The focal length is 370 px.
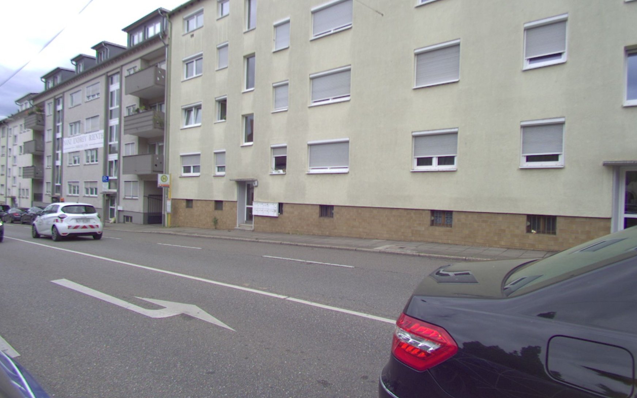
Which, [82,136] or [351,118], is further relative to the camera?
[82,136]

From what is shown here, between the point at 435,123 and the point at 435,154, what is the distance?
1.05m

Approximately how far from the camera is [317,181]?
1584cm

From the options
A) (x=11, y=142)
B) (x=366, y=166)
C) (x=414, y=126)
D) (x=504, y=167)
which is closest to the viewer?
(x=504, y=167)

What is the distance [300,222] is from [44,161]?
37.1 m

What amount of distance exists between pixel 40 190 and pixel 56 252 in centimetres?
3969

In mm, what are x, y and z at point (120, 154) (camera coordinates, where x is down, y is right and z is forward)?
(-3329, -15242, 27728)

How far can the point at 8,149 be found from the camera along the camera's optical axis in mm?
48606

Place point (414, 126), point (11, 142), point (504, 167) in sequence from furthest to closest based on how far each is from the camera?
point (11, 142) → point (414, 126) → point (504, 167)

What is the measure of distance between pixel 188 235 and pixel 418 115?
476 inches

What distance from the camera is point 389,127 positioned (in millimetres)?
13756

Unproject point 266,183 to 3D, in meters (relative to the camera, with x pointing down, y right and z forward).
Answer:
(-0.77, -2.57, 17.83)

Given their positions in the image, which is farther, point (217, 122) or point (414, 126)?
point (217, 122)

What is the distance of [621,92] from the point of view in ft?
31.9

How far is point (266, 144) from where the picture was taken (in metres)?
17.8

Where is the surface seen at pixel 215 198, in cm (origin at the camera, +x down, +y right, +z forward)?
(-2, -571, 2017)

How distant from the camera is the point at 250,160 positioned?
18.5 metres

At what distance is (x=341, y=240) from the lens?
14.1m

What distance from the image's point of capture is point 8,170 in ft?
159

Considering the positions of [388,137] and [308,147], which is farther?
[308,147]

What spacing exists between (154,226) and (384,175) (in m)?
17.7

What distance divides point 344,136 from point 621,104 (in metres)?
8.64

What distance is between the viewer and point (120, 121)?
91.2ft
